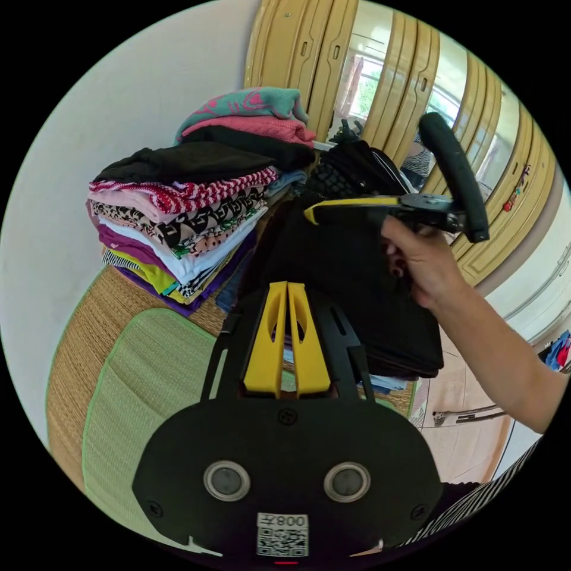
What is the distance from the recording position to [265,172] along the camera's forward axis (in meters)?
0.276

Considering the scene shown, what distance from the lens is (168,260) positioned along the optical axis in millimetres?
177

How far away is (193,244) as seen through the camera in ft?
0.642
